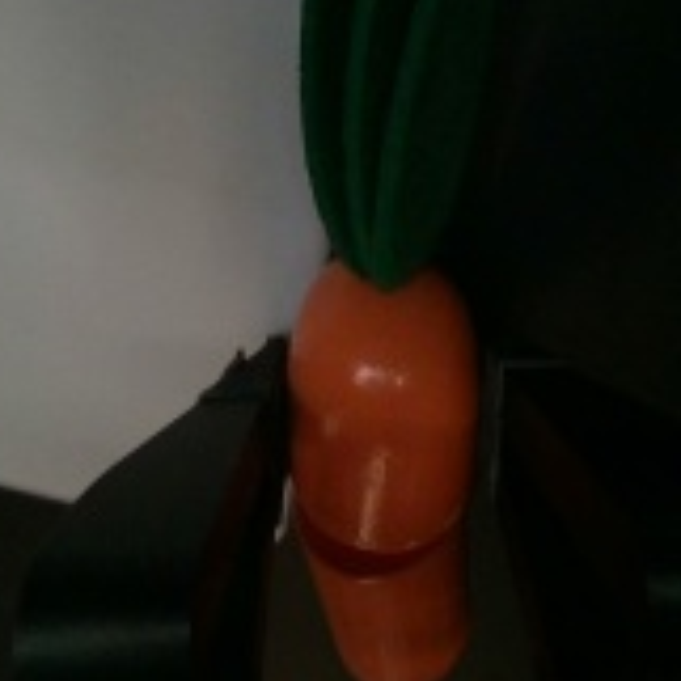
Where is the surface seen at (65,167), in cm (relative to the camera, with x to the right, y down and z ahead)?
(-6.4, -3.0, 15.1)

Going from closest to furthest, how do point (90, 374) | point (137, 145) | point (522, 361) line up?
1. point (522, 361)
2. point (137, 145)
3. point (90, 374)

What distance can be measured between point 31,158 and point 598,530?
5.24 inches

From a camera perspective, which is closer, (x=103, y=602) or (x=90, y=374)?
(x=103, y=602)

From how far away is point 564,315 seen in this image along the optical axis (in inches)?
5.84

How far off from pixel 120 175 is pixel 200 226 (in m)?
0.020

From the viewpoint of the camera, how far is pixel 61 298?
0.169 metres

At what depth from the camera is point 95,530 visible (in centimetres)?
8.0

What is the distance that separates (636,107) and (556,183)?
1.8cm

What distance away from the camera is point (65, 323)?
0.566ft

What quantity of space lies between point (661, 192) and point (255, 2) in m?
0.087

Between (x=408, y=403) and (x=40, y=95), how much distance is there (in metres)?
0.096

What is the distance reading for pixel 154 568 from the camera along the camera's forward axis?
7.5 centimetres

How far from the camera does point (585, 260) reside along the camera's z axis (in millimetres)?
142

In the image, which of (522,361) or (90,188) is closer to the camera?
(522,361)

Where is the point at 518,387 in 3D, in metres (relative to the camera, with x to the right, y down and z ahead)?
(0.029, 0.006, 0.110)

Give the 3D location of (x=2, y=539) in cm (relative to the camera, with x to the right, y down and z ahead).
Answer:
(-10.8, 4.8, 21.5)

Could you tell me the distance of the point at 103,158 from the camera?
14.9cm

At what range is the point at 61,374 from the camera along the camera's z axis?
181 millimetres

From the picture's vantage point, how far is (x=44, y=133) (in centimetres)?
14.8

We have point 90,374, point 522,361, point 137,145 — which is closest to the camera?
point 522,361

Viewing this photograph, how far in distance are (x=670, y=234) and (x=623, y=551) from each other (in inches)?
3.03

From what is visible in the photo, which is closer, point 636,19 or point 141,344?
point 636,19
